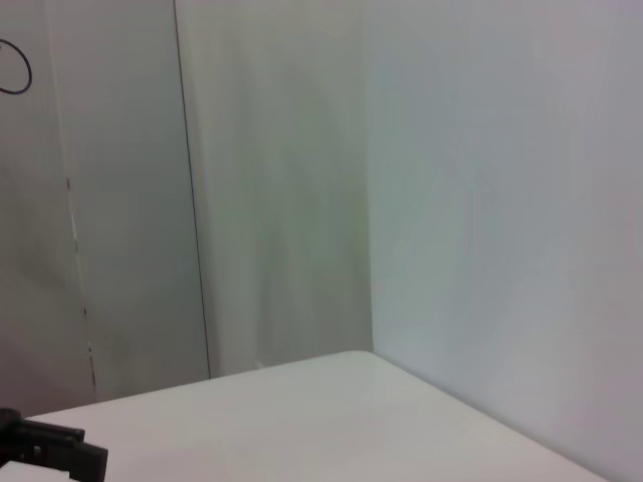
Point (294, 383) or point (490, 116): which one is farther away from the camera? point (294, 383)
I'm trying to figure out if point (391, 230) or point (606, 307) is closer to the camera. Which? point (606, 307)
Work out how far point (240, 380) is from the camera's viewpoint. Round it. about 0.71 meters
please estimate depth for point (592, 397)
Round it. about 0.50 meters
